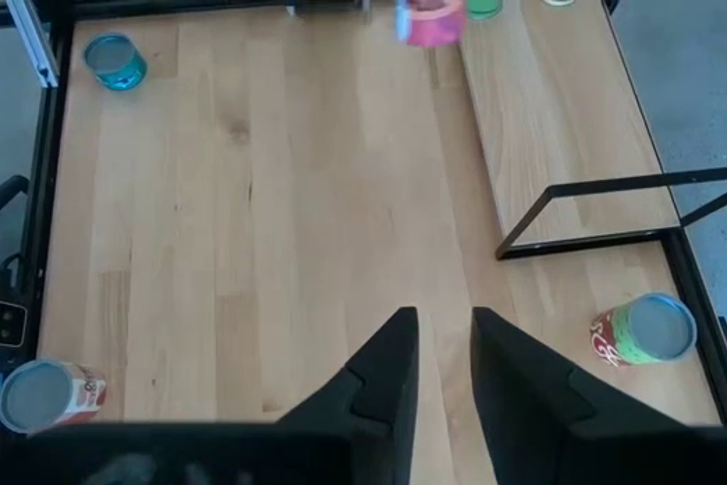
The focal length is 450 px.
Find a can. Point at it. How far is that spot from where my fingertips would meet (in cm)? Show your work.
Where the fingertips would meet: pixel (438, 323), depth ≈ 10.9 cm
Can: pixel (641, 332), depth ≈ 42.2 cm
Ahead = object depth - fingertip depth = 42.2 - 10.9 = 31.3 cm
Right of the fingertips ≈ 22.2 cm
Down from the fingertips ≈ 6.2 cm
Distance = √(ahead² + right² + down²) = √(31.3² + 22.2² + 6.2²) = 38.9 cm
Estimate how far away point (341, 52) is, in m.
0.62
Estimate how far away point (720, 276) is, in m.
1.43
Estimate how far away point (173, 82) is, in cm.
59.2
